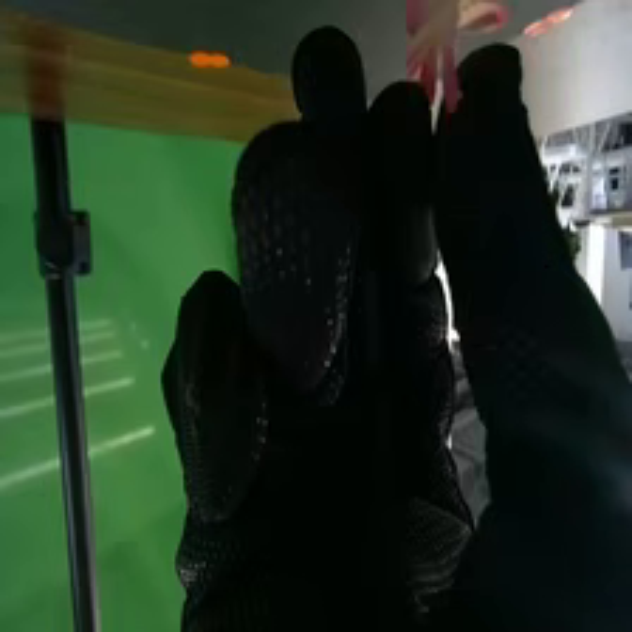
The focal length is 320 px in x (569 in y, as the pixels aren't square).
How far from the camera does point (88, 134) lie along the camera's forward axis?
2.791 ft

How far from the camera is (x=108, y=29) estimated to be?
6.32 inches

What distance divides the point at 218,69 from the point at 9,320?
909 millimetres

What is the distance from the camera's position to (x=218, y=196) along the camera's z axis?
1.134 meters

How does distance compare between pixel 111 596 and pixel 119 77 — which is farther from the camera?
pixel 111 596

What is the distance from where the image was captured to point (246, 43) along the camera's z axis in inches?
7.11

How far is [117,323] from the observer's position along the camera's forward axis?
92.2 cm

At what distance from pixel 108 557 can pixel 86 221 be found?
0.913 meters

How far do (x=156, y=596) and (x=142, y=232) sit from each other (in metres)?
0.669

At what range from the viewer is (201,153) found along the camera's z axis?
1081 mm

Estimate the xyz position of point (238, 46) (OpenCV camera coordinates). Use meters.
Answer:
(-0.046, -0.086, 0.182)

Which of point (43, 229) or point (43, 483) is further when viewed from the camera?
point (43, 483)

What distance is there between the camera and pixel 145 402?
3.254ft

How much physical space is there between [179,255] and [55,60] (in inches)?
35.95

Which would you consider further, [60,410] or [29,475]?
[29,475]

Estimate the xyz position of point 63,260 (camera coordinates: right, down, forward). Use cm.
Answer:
(-21.0, -2.4, 25.9)

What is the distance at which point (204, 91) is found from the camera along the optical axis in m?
0.226

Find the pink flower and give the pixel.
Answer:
(427, 55)
